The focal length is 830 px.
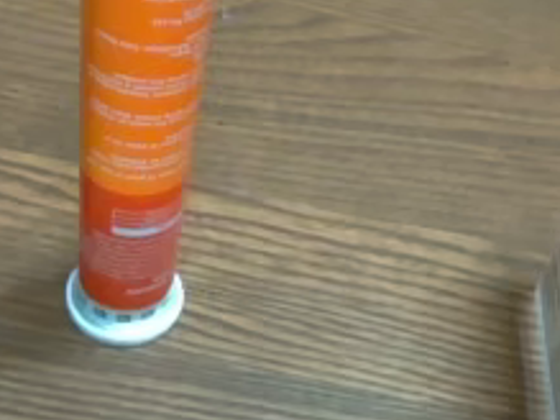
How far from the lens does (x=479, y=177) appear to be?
326 millimetres

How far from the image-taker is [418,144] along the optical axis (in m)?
0.333

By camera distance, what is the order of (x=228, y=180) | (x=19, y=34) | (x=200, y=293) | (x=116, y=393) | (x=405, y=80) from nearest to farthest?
(x=116, y=393) < (x=200, y=293) < (x=228, y=180) < (x=19, y=34) < (x=405, y=80)

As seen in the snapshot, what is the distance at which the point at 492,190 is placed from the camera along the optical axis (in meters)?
0.322

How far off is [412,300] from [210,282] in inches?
2.67

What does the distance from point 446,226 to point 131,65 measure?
16.2 centimetres

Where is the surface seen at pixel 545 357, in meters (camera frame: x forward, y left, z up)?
(0.270, -0.089, -0.049)

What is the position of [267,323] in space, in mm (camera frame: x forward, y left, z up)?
(261, 4, -36)

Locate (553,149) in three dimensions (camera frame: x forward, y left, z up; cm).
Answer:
(34.7, -11.7, 2.5)

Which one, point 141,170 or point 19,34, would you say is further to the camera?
point 19,34

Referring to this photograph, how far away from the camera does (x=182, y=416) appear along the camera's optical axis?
23.4cm

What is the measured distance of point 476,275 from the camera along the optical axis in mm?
291

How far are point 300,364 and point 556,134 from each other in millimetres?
172

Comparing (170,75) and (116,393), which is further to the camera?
(116,393)

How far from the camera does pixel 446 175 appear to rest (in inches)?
12.71

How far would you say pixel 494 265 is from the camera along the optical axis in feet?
0.969

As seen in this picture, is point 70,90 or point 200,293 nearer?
point 200,293

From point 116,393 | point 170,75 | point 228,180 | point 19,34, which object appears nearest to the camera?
point 170,75

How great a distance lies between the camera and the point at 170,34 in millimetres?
171

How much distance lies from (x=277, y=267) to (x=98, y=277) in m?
0.067

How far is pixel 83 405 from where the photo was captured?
232 mm

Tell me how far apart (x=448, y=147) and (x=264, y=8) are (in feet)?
0.349

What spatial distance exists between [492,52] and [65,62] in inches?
7.54
